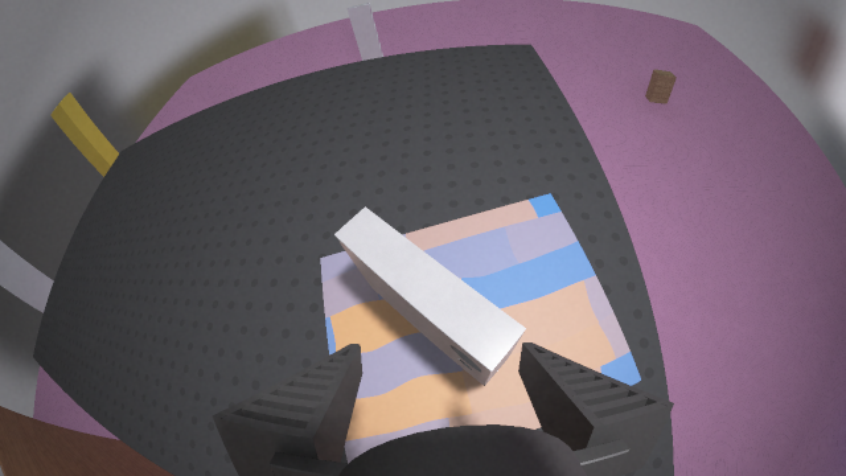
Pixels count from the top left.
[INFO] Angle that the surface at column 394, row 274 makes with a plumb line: 90°
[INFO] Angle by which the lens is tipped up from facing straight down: 33°
